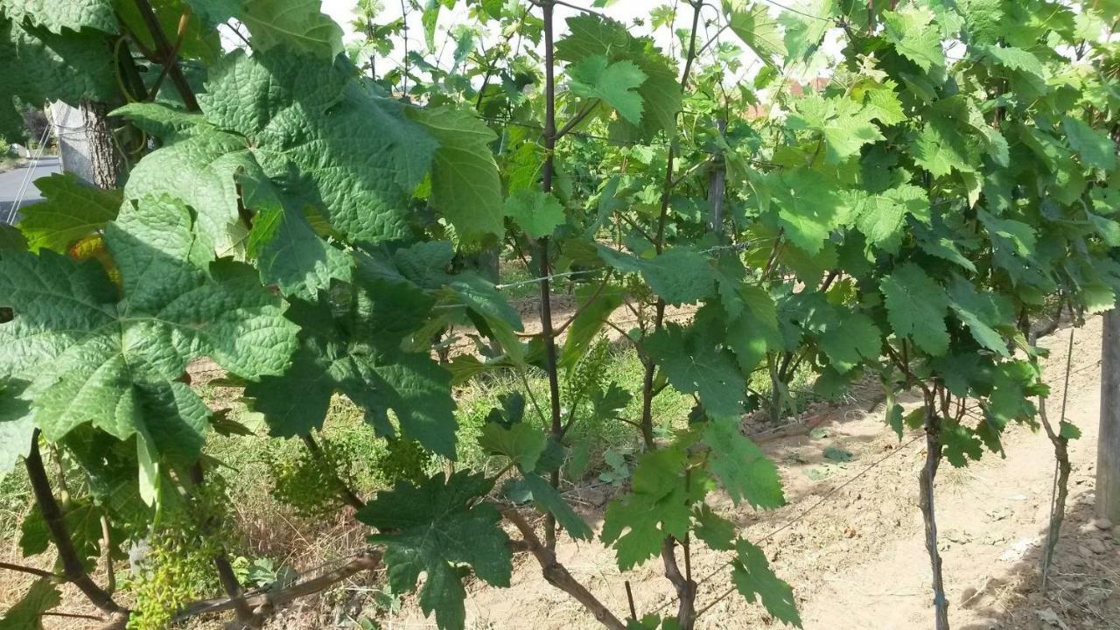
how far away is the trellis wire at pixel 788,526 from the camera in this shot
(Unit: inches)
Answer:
65.8 in
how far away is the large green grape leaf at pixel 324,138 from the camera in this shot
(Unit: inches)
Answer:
24.6 in
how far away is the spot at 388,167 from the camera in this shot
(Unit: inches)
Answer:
24.5 in
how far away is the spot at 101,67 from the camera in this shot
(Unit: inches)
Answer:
25.4 in
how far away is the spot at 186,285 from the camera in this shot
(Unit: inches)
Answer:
24.1 in
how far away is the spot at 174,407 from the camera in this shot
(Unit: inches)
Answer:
23.7 in
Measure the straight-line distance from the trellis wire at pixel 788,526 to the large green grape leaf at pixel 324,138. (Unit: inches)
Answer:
48.9 in
